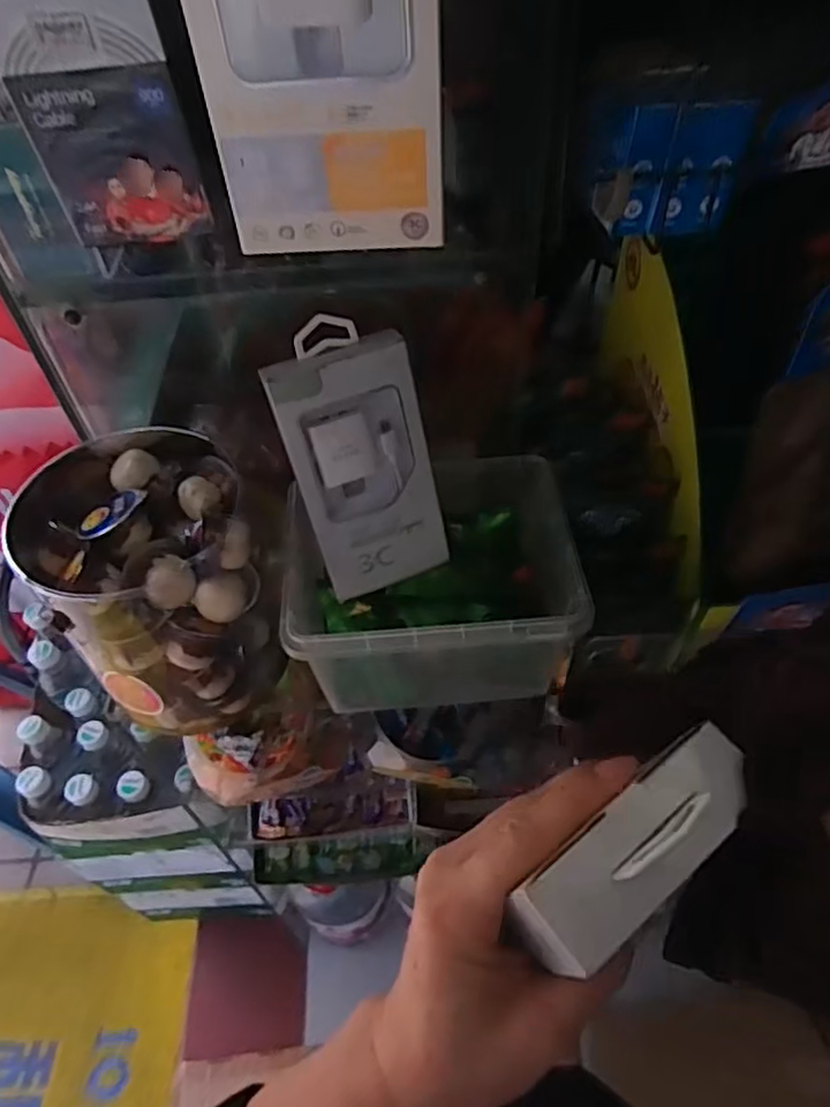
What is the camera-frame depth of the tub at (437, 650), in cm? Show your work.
Opposite edges: (280, 603), (592, 603)
Real span across the line of sight ≈ 23.2 cm
Apparent span = 592 - 280 = 312 px
Focal length ≈ 710 px
Distance = focal length × real span / apparent span = 710 × 23.2 / 312 = 52.8 cm
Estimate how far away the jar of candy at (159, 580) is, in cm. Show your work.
Opposite edges: (66, 450), (264, 703)
Real span across the line of sight ≈ 23.1 cm
Apparent span = √((264 - 66)² + (703 - 450)²) = 321 px
Distance = focal length × real span / apparent span = 710 × 23.1 / 321 = 51.1 cm
